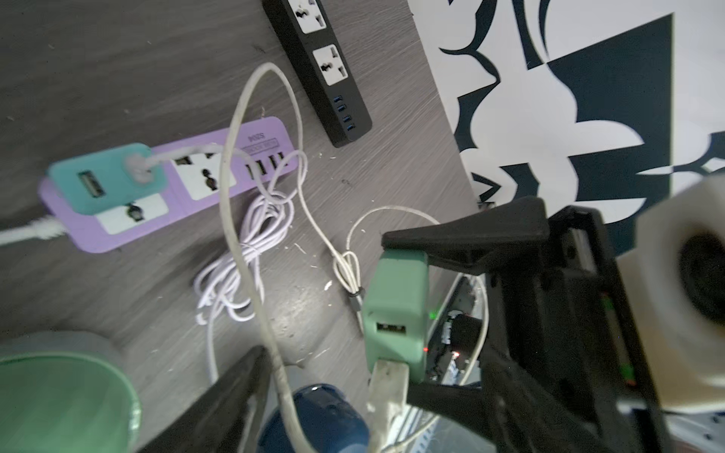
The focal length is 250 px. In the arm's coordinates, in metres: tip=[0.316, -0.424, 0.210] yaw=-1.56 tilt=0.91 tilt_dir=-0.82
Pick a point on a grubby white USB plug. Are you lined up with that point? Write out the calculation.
Grubby white USB plug: pixel (387, 382)
Spot straight below the gripper: (369, 361)
Error right in the image: about 0.002 m
Error up in the image: about -0.005 m
Image right, in the arm's axes = (cos(yaw), sin(yaw)) = (cos(-1.56), sin(-1.56)) = (0.011, -1.000)
Image up, in the arm's axes = (-sin(yaw), cos(yaw)) = (1.000, 0.011)
Move = error right * image right + error up * image up = 0.002 * (0.011, -1.000) + (-0.005) * (1.000, 0.011) = (-0.005, -0.002) m
Goal = tip + move = (0.316, -0.424) + (-0.005, -0.002) = (0.311, -0.426) m
Distance to move = sqrt((-0.005)^2 + (-0.002)^2) = 0.005 m
Lined up (within 0.02 m)? 0.005 < 0.02, so yes
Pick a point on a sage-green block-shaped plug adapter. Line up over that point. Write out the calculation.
Sage-green block-shaped plug adapter: pixel (392, 282)
Spot straight below the gripper: (369, 361)
Error right in the image: about 0.008 m
Error up in the image: about 0.027 m
Image right, in the arm's axes = (cos(yaw), sin(yaw)) = (cos(-1.56), sin(-1.56)) = (0.011, -1.000)
Image up, in the arm's axes = (-sin(yaw), cos(yaw)) = (1.000, 0.011)
Move = error right * image right + error up * image up = 0.008 * (0.011, -1.000) + 0.027 * (1.000, 0.011) = (0.027, -0.008) m
Goal = tip + move = (0.316, -0.424) + (0.027, -0.008) = (0.343, -0.432) m
Distance to move = sqrt(0.027^2 + (-0.008)^2) = 0.028 m
Lined up already (within 0.02 m)? 0.028 >= 0.02, so no
